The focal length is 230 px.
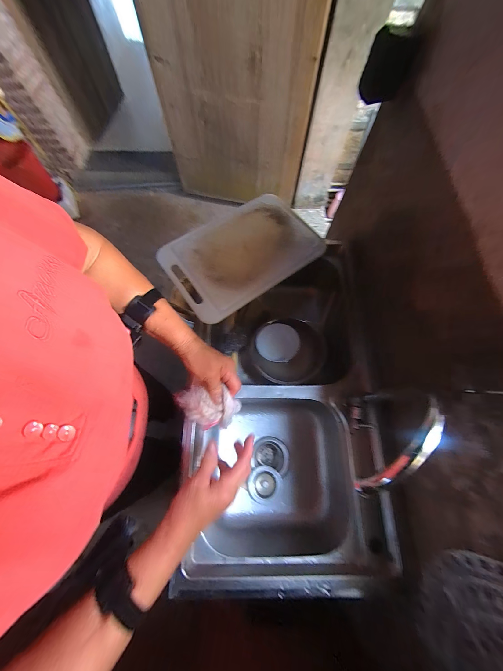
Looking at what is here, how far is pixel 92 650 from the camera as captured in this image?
229 millimetres

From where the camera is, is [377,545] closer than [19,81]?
Yes

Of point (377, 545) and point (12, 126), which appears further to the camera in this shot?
point (12, 126)

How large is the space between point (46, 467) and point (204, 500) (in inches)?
7.59

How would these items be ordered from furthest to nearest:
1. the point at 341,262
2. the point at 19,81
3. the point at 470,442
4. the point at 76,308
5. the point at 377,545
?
the point at 19,81 > the point at 341,262 > the point at 377,545 > the point at 470,442 > the point at 76,308

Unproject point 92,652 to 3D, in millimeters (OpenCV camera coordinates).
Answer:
(-155, 308, 228)

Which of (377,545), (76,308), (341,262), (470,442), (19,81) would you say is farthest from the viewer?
(19,81)

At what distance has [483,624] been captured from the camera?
291mm

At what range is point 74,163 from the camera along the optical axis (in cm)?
166.5

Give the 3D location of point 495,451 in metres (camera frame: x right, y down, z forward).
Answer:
(0.313, 0.149, 0.301)

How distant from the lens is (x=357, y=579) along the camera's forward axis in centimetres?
42.8

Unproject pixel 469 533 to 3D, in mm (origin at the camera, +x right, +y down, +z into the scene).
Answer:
(309, 280, 332)

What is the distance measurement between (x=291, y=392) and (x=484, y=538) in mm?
356

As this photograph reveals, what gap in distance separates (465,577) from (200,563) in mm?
420

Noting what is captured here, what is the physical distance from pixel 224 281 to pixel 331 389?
1.261ft

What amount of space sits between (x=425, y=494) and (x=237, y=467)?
1.181 feet

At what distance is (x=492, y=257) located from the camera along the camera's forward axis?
308mm

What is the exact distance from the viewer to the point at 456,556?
0.33 m

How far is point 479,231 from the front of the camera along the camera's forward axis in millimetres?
330

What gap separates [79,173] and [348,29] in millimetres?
1806

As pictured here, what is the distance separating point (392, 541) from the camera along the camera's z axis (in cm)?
45.7

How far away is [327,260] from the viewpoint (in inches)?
28.42
